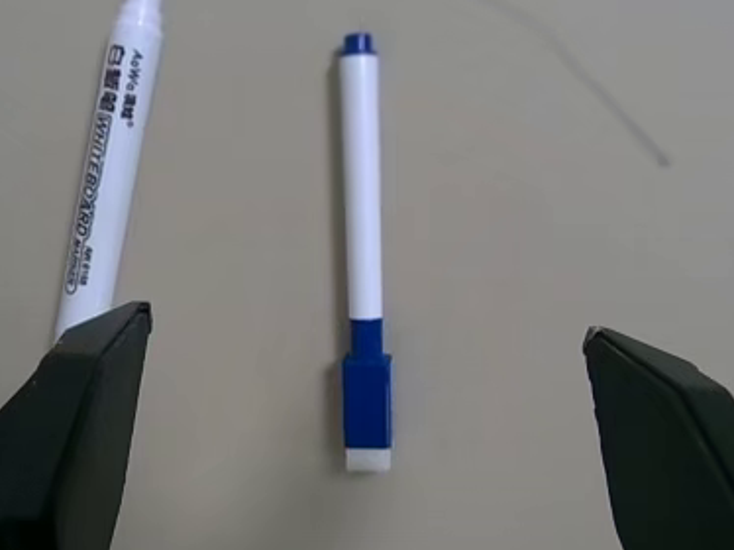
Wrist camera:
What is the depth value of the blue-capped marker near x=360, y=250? approx. 0.208m
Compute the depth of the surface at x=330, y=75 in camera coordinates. approx. 0.209m
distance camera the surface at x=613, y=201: approx. 0.207m
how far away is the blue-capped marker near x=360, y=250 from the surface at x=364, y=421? approx. 0.046m
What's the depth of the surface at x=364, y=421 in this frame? approx. 0.209m
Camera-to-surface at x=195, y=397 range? approx. 0.222m
